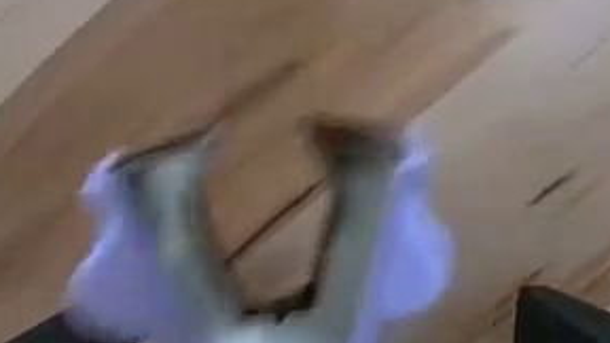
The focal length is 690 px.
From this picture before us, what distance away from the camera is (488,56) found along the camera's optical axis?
0.11 metres

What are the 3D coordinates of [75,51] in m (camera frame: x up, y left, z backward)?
(0.018, 0.036, -0.105)

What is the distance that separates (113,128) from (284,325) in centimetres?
4.1

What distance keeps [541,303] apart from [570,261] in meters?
0.02

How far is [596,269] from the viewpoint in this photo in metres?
0.11

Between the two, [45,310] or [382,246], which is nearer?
[382,246]

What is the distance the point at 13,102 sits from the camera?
0.349 feet

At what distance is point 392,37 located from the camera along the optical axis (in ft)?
0.34

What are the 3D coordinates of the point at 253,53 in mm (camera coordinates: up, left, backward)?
(18, 8, -105)

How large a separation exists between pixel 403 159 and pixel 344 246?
15 millimetres

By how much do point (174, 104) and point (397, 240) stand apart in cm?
4.1

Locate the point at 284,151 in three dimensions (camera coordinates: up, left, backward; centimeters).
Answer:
(0.3, 0.3, -10.8)

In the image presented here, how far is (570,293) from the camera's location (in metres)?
0.11

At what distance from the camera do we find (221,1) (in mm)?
104

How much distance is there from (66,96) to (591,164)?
8.2cm

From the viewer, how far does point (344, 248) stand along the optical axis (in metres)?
0.09

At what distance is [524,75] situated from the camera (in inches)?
4.18

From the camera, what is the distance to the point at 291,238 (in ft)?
0.36

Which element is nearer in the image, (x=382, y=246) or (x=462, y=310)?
(x=382, y=246)

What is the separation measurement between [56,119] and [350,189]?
0.160 feet
